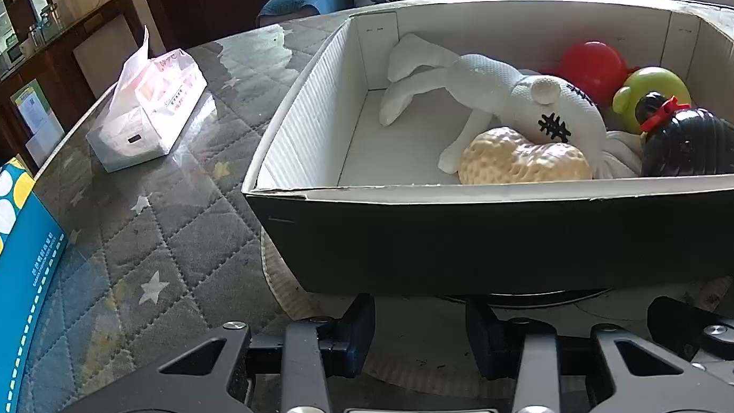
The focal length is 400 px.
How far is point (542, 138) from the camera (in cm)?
19.9
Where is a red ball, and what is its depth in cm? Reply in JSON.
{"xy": [591, 66], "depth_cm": 23.0}
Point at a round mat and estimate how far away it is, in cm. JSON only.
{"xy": [419, 345], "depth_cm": 16.7}
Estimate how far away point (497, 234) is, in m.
0.14
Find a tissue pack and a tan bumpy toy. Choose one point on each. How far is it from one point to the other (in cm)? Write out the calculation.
Tissue pack: at (151, 108), depth: about 27.9 cm
Tan bumpy toy: at (520, 161), depth: about 17.9 cm
Difference in the image plane: about 29.0 cm
Depth difference = 27.9 - 17.9 = 10.0 cm
Total distance = sqrt(difference in the image plane^2 + depth difference^2) = sqrt(29.0^2 + 10.0^2) = 30.7 cm
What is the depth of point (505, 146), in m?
0.19
